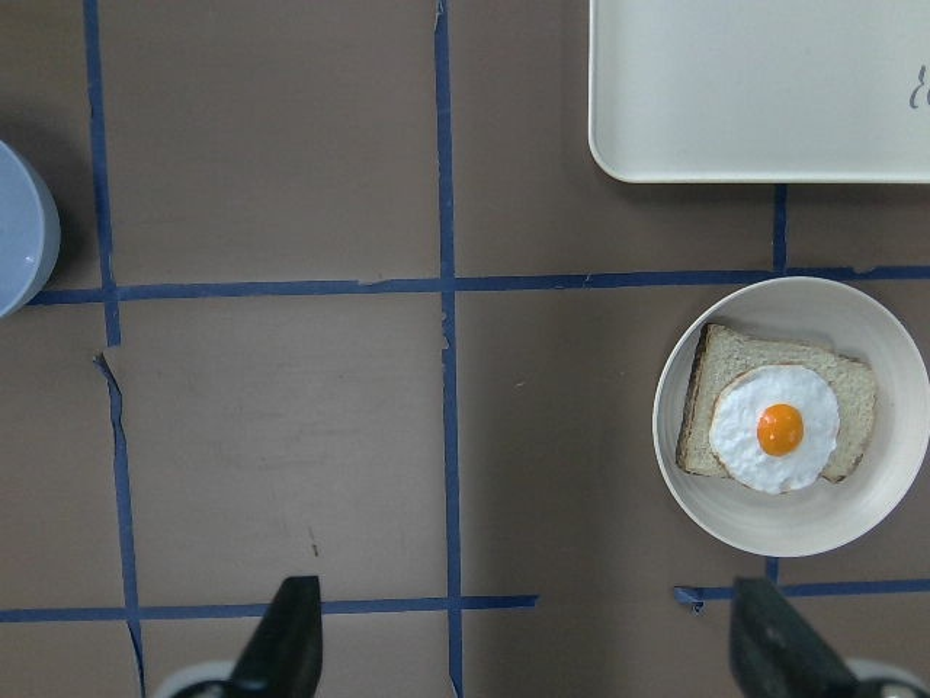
> you're the gripper. is the plate at [815, 519] less than 0.7 metres from your fingertips?
A: No
B: Yes
B
> you're the gripper. is the fried egg less than 0.27 metres from your fingertips?
A: Yes
B: No
B
> you're the gripper. is the bread less than 0.24 metres from your fingertips?
A: Yes
B: No
B
